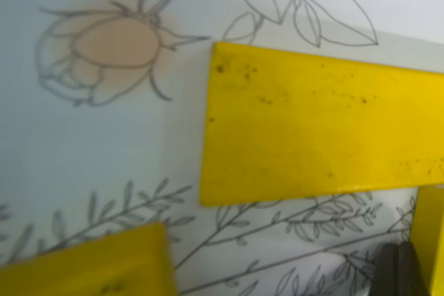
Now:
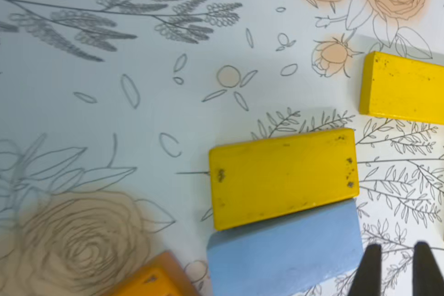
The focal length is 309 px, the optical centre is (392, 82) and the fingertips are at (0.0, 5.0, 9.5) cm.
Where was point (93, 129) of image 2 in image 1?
out of view
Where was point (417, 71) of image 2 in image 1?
[336, 86]
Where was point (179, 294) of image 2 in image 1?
out of view
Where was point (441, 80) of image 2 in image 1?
[392, 99]
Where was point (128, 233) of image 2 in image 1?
out of view
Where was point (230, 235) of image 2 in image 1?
out of view
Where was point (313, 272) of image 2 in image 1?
out of view
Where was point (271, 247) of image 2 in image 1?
out of view
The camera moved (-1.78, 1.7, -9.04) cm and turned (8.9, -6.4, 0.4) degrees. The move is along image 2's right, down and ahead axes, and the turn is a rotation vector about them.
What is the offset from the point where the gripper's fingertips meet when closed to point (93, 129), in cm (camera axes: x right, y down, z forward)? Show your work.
Match in image 1: out of view, so can't triangulate
Estimated depth ≈ 11.6 cm
Right of the camera ≈ -11.3 cm
Down from the camera ≈ 1.6 cm
Offset = (right, down, depth) − fingertips = (-11.3, 1.6, 11.6) − (0.0, 5.0, 9.5) = (-11.3, -3.4, 2.1) cm
If I closed now, would that point be between the fingertips? no
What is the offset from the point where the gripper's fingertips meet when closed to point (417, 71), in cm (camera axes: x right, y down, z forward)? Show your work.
Match in image 1: (336, 86)
Lens distortion: small
Without the rotation = (336, 86) rotated by (-8.9, 6.4, -0.4) degrees = (371, 134)
Shift in y = 134 − 71 = 63 px
Pixels from centre = 134 − 82 = 52 px
Depth = (focal length × move down − pixels from centre × move ahead) ÷ shift = (309 × 1.7 − 52 × (-9.04)) ÷ 63 = (525.3 − (-470.08)) ÷ 63 = 995.38 ÷ 63 = 15.8 cm
Right of the camera = (x − centre x) × depth ÷ focal length = (417 − 392) × 15.8 ÷ 309 = 1.3 cm
Down from the camera = (y − centre y) × depth ÷ focal length = (71 − 82) × 15.8 ÷ 309 = -0.6 cm
Offset = (right, down, depth) − fingertips = (1.3, -0.6, 15.8) − (0.0, 5.0, 9.5) = (1.3, -5.6, 6.3) cm
If I closed now, would that point be between the fingertips? no
